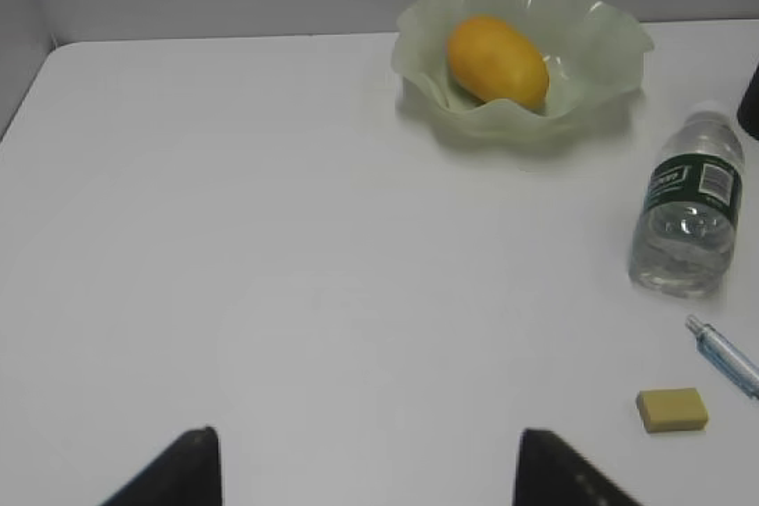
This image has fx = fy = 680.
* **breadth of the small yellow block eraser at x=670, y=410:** 2 centimeters
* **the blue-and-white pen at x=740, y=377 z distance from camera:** 40 centimeters
